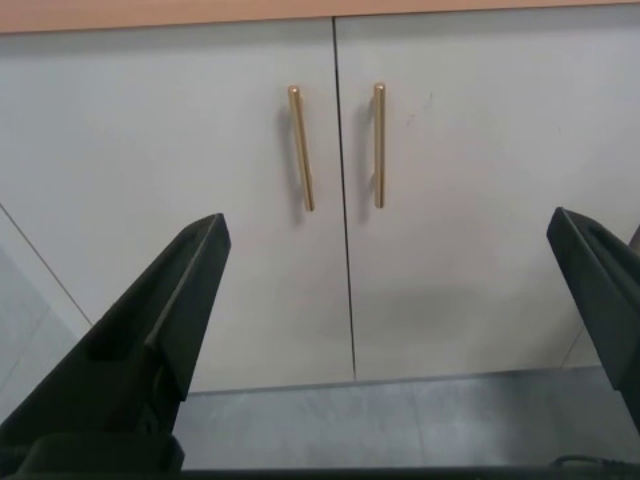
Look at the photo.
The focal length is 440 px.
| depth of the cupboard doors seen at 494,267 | 59 cm |
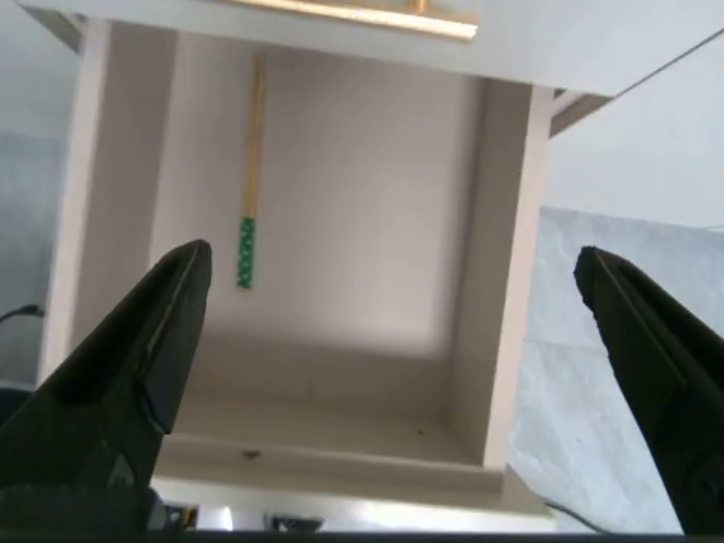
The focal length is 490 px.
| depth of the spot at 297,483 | 35 cm |
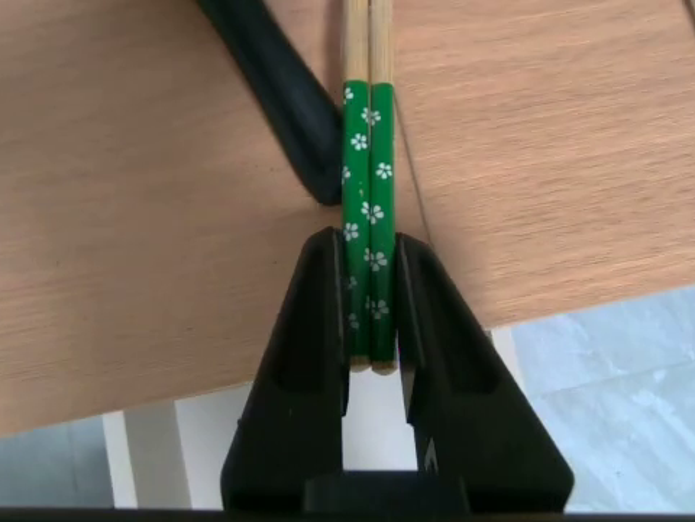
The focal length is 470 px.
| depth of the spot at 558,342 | 90 cm |
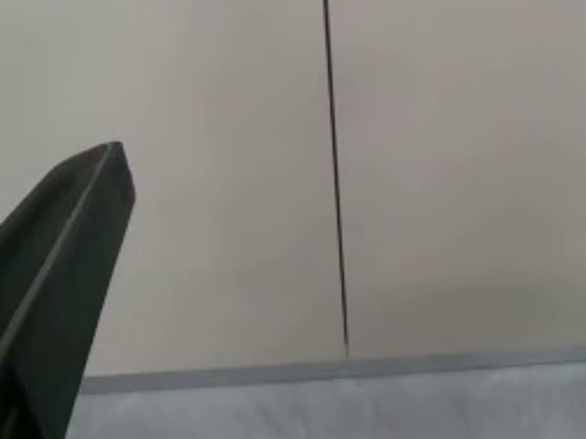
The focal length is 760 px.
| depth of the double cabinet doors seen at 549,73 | 48 cm |
